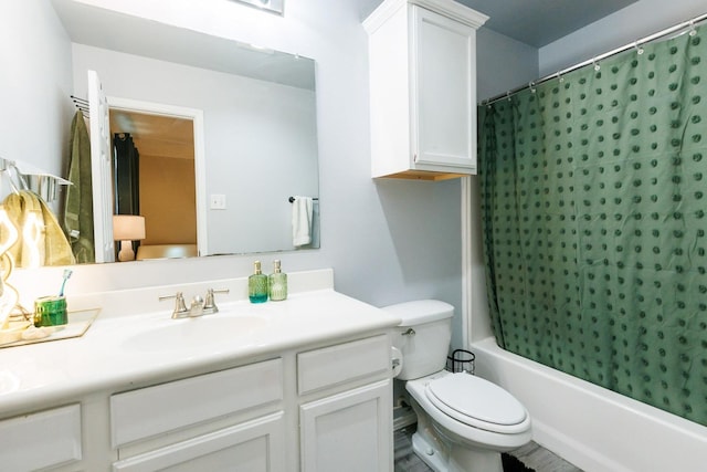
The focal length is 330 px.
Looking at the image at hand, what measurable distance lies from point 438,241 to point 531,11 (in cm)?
148

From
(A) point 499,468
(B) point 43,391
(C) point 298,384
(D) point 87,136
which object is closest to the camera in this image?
(B) point 43,391

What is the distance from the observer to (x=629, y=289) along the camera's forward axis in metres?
1.43

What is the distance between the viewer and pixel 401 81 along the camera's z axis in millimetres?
1471

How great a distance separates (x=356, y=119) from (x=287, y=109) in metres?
0.34

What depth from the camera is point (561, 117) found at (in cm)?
165

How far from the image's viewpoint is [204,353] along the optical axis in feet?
2.68

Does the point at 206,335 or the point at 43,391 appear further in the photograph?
the point at 206,335

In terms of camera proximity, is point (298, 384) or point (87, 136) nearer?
point (298, 384)

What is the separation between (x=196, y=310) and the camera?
1188mm

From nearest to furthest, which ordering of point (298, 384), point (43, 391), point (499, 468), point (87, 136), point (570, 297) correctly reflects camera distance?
point (43, 391) → point (298, 384) → point (87, 136) → point (499, 468) → point (570, 297)

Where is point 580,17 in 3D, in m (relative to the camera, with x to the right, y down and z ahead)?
(1.39, -1.34, 2.03)

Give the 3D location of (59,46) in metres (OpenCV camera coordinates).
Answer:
(-0.99, -0.63, 1.11)

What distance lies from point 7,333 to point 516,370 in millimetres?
2124

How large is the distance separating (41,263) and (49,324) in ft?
0.71

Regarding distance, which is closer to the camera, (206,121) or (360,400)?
(360,400)

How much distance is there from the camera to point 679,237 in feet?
4.23

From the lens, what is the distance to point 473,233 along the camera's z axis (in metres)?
2.08

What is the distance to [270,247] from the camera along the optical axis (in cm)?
145

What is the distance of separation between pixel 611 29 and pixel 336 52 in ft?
5.71

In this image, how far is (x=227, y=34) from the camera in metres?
1.36

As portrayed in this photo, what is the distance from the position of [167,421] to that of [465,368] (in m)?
1.71

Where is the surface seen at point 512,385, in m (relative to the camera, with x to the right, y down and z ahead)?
(0.89, 0.84, 1.86)
